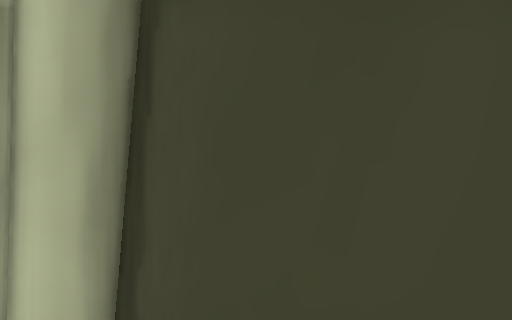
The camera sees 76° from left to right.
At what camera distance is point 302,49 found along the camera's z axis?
6.70 inches

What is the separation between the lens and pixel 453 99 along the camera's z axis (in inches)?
3.89

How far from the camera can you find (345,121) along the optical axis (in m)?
0.139

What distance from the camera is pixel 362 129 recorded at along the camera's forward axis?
0.428 ft

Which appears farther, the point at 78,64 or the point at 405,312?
the point at 78,64

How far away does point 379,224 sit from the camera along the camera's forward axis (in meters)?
0.121

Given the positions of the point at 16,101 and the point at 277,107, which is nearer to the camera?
the point at 277,107

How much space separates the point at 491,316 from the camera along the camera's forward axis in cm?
8.7

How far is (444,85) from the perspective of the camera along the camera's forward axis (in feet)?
0.333

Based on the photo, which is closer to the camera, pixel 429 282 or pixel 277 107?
pixel 429 282

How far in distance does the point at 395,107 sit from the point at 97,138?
2.476 ft

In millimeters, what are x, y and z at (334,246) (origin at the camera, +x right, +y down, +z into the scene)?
(34, 37, 141)

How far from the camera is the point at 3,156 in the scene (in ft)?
2.052

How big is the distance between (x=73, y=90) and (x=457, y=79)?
77.0 cm

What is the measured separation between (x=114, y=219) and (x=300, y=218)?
0.749m

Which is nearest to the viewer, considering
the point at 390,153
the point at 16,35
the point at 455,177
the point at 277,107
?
the point at 455,177

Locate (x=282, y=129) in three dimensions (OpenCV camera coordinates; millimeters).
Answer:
(15, -17, 183)

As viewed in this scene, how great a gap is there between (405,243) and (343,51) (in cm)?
8.3

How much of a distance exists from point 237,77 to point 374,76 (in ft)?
0.435

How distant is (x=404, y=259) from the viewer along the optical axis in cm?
11.1

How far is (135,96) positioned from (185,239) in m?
0.498

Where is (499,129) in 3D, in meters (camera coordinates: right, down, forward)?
(0.065, -0.008, 0.087)

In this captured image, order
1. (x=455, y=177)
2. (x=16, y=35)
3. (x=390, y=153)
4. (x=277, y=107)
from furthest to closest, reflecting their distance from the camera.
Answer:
(x=16, y=35)
(x=277, y=107)
(x=390, y=153)
(x=455, y=177)
